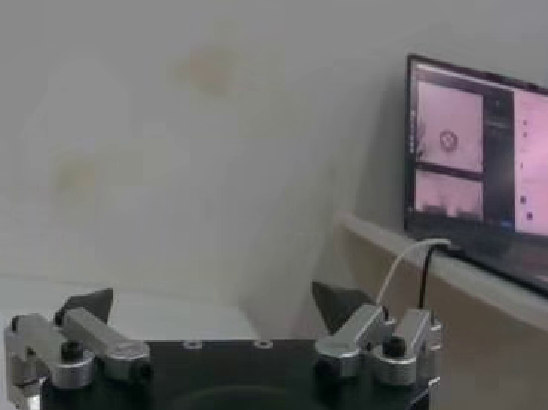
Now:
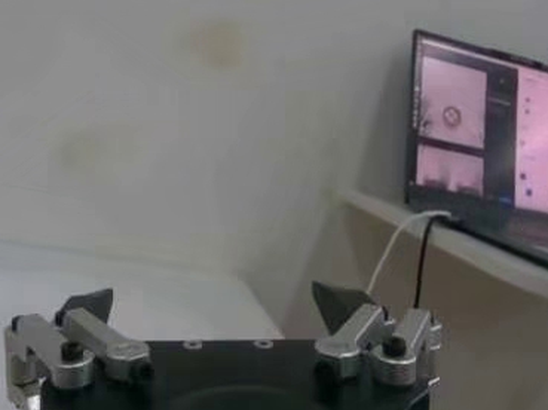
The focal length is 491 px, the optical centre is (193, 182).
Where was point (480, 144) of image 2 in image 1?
[478, 168]
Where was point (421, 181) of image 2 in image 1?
[420, 208]
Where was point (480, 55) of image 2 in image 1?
[475, 78]
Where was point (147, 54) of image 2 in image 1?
[141, 83]
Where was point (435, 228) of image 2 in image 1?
[436, 256]
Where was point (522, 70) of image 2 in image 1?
[517, 92]
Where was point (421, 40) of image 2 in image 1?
[415, 65]
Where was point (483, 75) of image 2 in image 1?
[479, 98]
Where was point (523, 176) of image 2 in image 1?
[523, 199]
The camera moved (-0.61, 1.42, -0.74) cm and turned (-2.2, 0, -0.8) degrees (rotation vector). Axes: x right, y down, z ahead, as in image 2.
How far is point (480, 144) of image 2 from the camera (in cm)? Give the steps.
Same point in image 1: (478, 168)
Lens distortion: small
With the camera's turn undone = (478, 168) rotated by (2.2, 0, 0.8) degrees = (479, 153)
Shift in y = 153 − 144 = 9 px, too small to triangulate
Depth ≈ 71.6 cm
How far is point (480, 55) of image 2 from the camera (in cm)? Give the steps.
Same point in image 1: (475, 78)
Lens distortion: small
With the camera's turn undone = (475, 78) rotated by (2.2, 0, 0.8) degrees = (479, 62)
Shift in y = 62 − 55 = 7 px, too small to triangulate
Depth ≈ 74.5 cm
